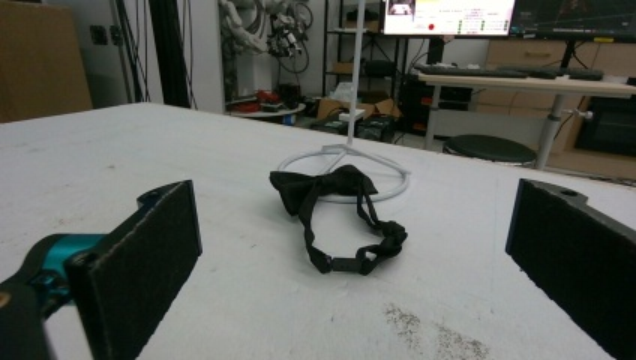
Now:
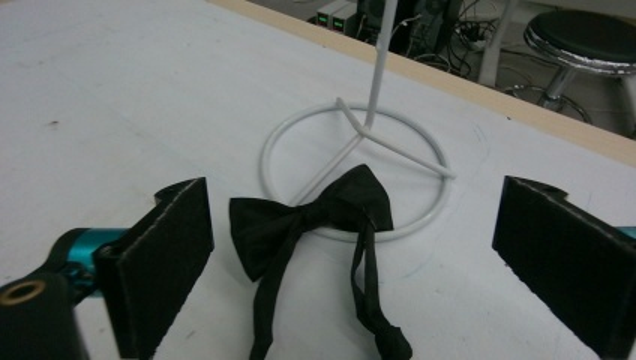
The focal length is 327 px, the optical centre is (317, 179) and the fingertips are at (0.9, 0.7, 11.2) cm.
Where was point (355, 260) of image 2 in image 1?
[358, 204]
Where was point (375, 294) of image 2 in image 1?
[375, 216]
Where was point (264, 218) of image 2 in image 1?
[295, 180]
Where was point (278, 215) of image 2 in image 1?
[304, 179]
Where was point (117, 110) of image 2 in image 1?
[159, 159]
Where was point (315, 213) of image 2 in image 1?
[327, 180]
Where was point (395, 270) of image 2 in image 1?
[384, 212]
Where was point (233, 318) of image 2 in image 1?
[280, 237]
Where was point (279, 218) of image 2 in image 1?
[305, 180]
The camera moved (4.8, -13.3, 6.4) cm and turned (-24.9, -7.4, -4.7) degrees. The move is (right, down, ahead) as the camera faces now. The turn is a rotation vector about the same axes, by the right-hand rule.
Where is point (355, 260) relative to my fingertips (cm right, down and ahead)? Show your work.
Same point in image 1: (358, 204)
Lens distortion: small
With the camera's turn undone = (358, 204) rotated by (24.9, 7.4, 4.7) degrees = (410, 61)
Parallax in y = 61 - 260 = -199 px
Pixels from centre = 61 - 179 = -118 px
Depth = (focal length · move down - pixels from centre · move ahead) / parallax = (327 · (-13.3) - (-118) · 6.4) / (-199) = (-4349.1 - (-755.2)) / (-199) = -3593.9 / (-199) = 18.1 cm
Right of the camera = (x - centre x) · depth / focal length = (355 - 317) · 18.1 / 327 = 2.1 cm
Down from the camera = (y - centre y) · depth / focal length = (260 - 179) · 18.1 / 327 = 4.5 cm
Offset = (right, down, depth) - fingertips = (2.1, 4.5, 18.1) - (0.9, 0.7, 11.2) = (1.2, 3.8, 6.9) cm
If I closed now, would that point be between the fingertips? no
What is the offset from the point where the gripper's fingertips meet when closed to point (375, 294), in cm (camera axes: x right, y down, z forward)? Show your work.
Same point in image 1: (375, 216)
Lens distortion: small
With the camera's turn undone = (375, 216) rotated by (24.9, 7.4, 4.7) degrees = (427, 76)
Parallax in y = 76 - 294 = -218 px
Pixels from centre = 76 - 179 = -103 px
Depth = (focal length · move down - pixels from centre · move ahead) / parallax = (327 · (-13.3) - (-103) · 6.4) / (-218) = (-4349.1 - (-659.2)) / (-218) = -3689.9 / (-218) = 16.9 cm
Right of the camera = (x - centre x) · depth / focal length = (375 - 317) · 16.9 / 327 = 3.0 cm
Down from the camera = (y - centre y) · depth / focal length = (294 - 179) · 16.9 / 327 = 5.9 cm
Offset = (right, down, depth) - fingertips = (3.0, 5.9, 16.9) - (0.9, 0.7, 11.2) = (2.1, 5.2, 5.7) cm
If I closed now, would that point be between the fingertips? no
